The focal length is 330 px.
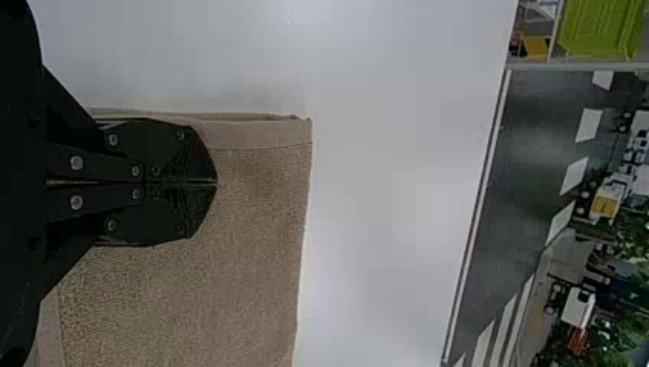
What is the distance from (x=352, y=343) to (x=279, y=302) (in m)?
0.155

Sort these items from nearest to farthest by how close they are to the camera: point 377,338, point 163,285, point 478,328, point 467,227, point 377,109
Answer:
point 163,285 → point 377,109 → point 377,338 → point 467,227 → point 478,328

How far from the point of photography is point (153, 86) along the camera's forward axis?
0.598 feet

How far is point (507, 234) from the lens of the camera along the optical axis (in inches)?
138.86

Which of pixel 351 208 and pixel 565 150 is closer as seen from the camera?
pixel 351 208

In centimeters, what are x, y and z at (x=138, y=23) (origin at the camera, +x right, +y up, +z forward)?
(-9.7, 8.2, 17.0)

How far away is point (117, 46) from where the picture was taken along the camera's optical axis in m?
0.167

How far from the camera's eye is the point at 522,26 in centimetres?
130.4

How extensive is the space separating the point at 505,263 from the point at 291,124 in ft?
13.865

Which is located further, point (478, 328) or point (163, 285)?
point (478, 328)

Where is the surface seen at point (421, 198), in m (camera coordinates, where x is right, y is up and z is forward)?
(0.117, -0.019, 0.400)

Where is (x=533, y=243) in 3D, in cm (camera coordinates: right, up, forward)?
(280.3, -83.2, 441.7)

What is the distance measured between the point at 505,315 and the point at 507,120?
2.926m

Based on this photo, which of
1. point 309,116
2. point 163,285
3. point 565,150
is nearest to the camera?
point 163,285

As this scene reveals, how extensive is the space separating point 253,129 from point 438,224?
12.49 inches

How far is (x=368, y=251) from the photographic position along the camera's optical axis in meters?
0.355

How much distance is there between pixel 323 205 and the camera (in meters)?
0.293

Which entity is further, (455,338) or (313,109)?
(455,338)

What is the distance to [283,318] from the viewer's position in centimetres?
28.0

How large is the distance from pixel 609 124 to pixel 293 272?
8579mm

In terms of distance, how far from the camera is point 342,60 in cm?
26.5

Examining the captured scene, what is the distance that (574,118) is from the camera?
4359mm
